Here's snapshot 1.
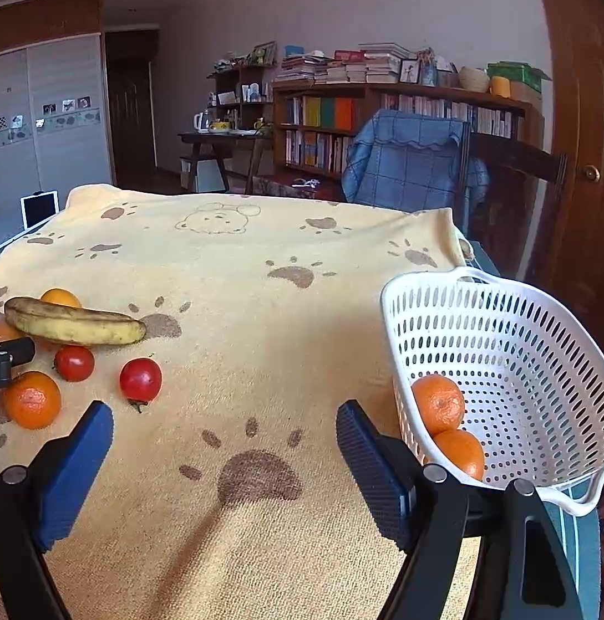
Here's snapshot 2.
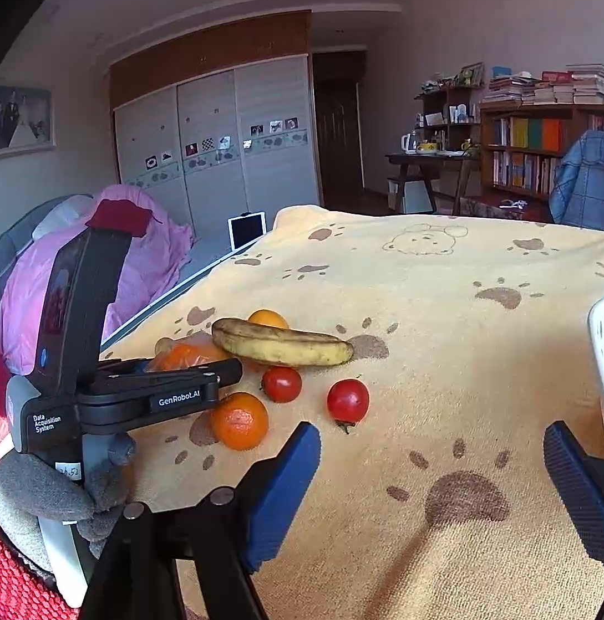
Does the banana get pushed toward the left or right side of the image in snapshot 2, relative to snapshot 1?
Right.
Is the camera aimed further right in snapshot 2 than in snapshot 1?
No.
